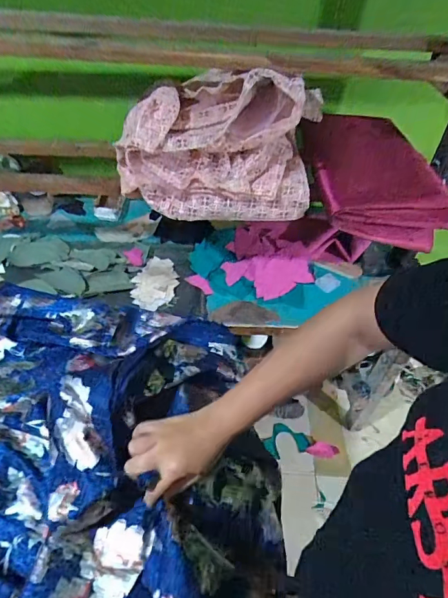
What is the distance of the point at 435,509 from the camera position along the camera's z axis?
8.19 inches

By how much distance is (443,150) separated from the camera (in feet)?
2.584

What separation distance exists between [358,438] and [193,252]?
2.786 feet

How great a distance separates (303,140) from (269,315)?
1.235 ft

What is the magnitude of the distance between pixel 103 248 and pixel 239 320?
0.376 metres

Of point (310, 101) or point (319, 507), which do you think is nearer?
point (310, 101)

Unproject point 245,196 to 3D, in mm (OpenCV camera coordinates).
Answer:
(35, -167, 660)

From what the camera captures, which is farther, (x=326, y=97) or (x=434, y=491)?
(x=326, y=97)

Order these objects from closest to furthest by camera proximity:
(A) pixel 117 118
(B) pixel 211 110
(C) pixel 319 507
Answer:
(B) pixel 211 110 < (A) pixel 117 118 < (C) pixel 319 507

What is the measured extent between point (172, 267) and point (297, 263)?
0.297m

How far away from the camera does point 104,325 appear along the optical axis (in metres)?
0.661

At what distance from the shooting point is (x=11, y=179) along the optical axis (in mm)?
755

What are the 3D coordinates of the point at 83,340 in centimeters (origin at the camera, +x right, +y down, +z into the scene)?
(-22.5, 6.7, 64.9)

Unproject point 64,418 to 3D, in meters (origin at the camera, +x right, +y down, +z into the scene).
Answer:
(-0.189, 0.142, 0.480)

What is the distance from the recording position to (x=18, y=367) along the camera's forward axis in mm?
618

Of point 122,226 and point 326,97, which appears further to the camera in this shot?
point 122,226

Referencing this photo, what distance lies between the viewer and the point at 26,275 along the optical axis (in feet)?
2.984

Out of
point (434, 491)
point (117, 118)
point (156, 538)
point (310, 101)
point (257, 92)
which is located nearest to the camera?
point (434, 491)

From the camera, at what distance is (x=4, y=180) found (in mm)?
753

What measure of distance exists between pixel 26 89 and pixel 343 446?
4.401 ft

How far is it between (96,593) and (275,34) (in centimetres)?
80.7

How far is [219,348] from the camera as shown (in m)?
0.678

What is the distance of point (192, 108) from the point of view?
656 millimetres
